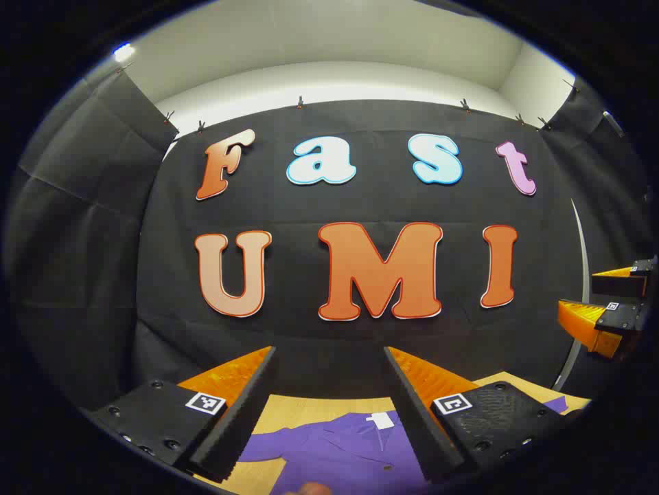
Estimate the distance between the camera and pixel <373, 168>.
72.0 cm

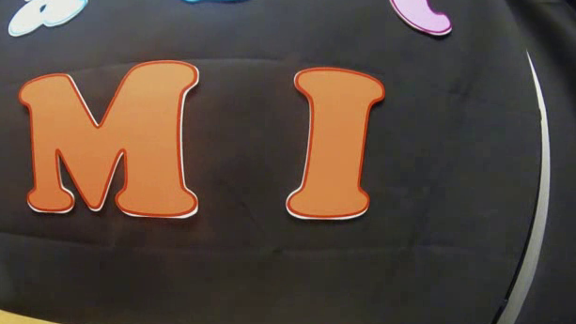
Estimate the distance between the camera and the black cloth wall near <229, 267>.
53.2 cm

